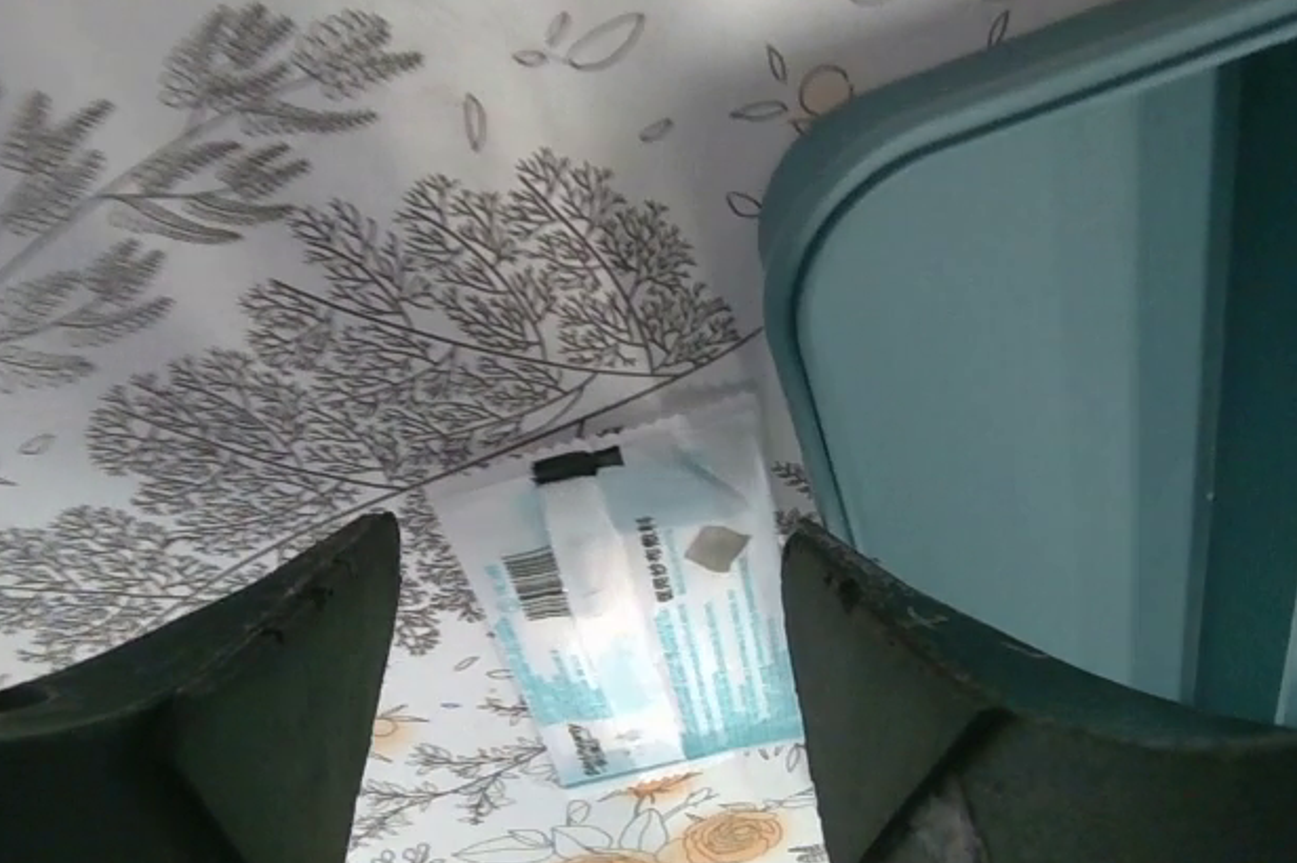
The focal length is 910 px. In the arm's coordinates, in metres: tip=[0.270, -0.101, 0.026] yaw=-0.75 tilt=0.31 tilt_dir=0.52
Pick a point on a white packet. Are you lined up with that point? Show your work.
White packet: pixel (622, 556)
Where the gripper would land: (578, 484)
Offset right in the picture: about 0.008 m
Offset up in the picture: about -0.017 m
Picture right, in the arm's axes = (cos(yaw), sin(yaw)) = (cos(-0.75), sin(-0.75)) = (0.732, -0.682)
Picture up, in the arm's axes = (-sin(yaw), cos(yaw)) = (0.682, 0.732)
Move = offset right * picture right + offset up * picture up = 0.008 * (0.732, -0.682) + (-0.017) * (0.682, 0.732) = (-0.006, -0.018) m
Target = tip + move = (0.270, -0.101) + (-0.006, -0.018) = (0.264, -0.119) m
Length of the move = sqrt((-0.006)^2 + (-0.018)^2) = 0.019 m
Lined up (within 0.02 m)? 0.019 < 0.02, so yes
